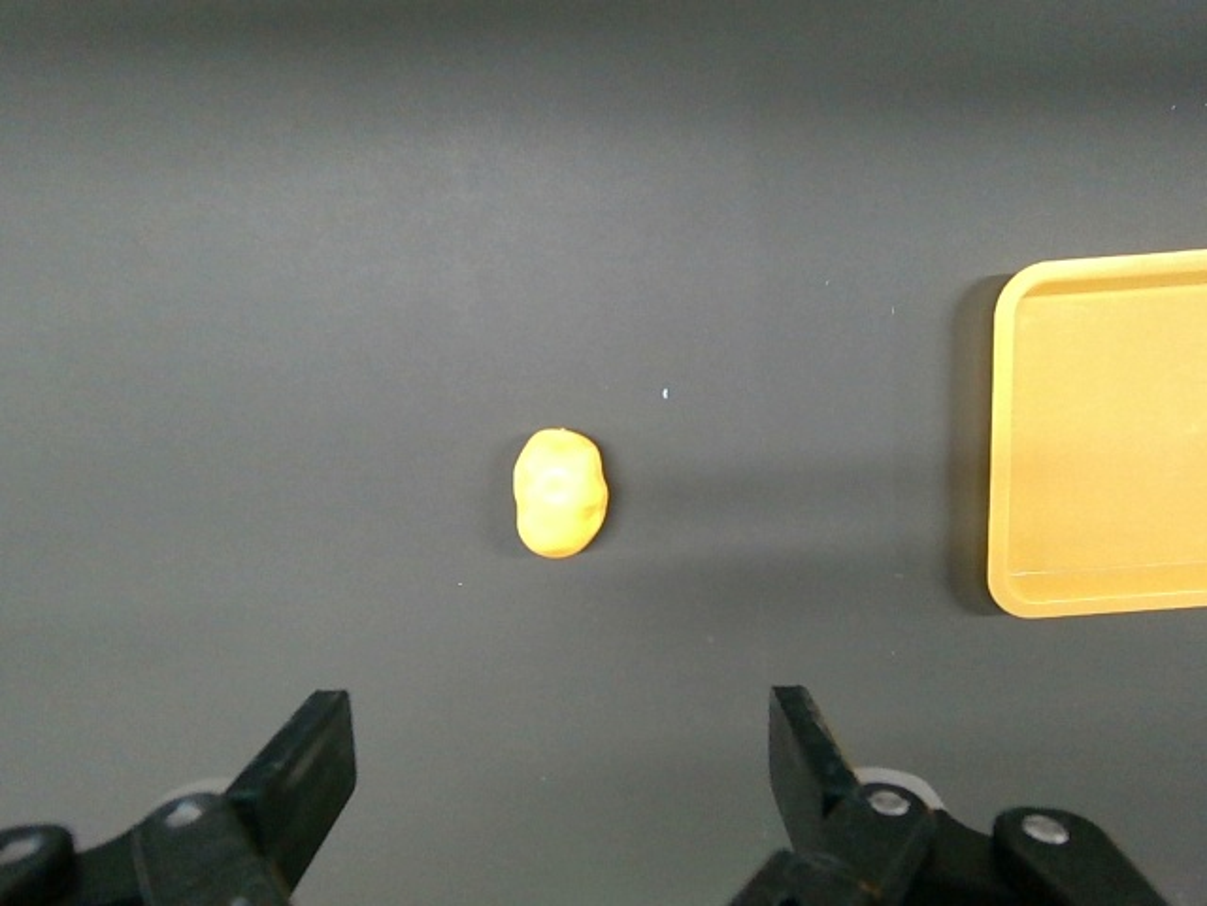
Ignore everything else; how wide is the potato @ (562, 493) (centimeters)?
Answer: 6.9
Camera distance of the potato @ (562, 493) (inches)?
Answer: 20.3
